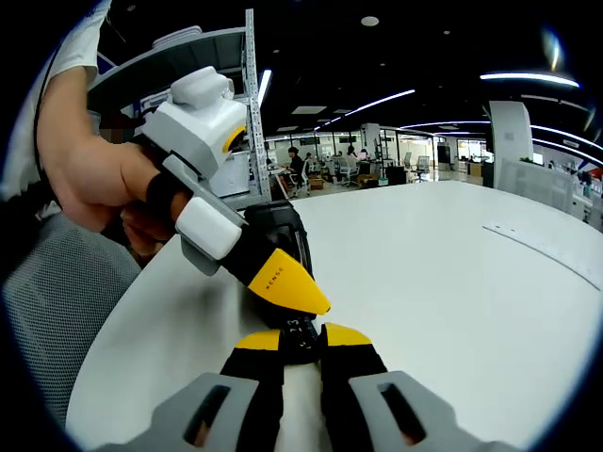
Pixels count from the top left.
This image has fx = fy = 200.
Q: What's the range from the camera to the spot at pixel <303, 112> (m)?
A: 4.762
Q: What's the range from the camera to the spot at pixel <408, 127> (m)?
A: 4.787
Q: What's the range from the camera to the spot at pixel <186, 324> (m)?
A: 0.140
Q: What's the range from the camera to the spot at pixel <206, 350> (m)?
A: 0.114
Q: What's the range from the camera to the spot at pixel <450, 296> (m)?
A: 0.132
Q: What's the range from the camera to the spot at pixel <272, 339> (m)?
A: 0.087
